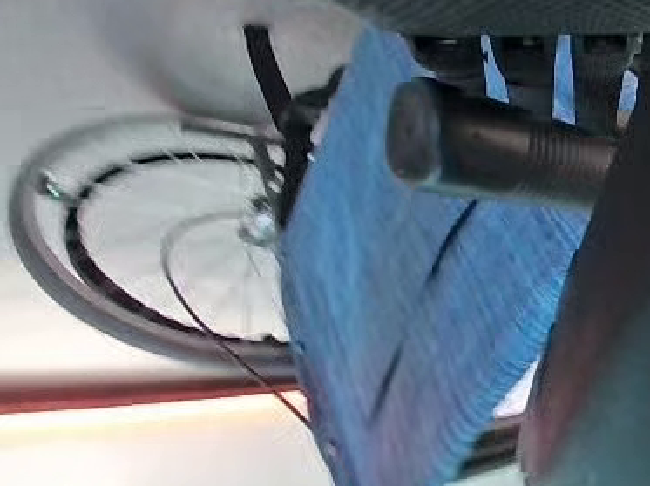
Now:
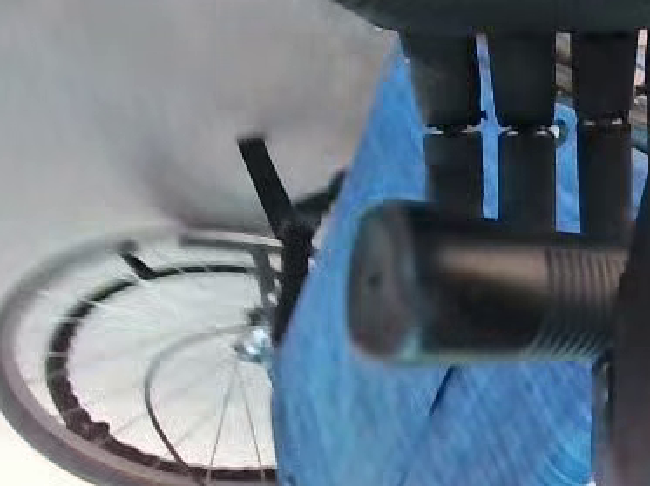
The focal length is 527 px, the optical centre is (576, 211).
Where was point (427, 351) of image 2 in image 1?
on the gripper
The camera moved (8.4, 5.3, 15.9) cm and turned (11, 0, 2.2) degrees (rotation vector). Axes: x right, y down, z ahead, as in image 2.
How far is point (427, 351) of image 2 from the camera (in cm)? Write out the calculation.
In image 1: it moves with the camera, so can't triangulate
Depth by eye ~ 10.0 cm
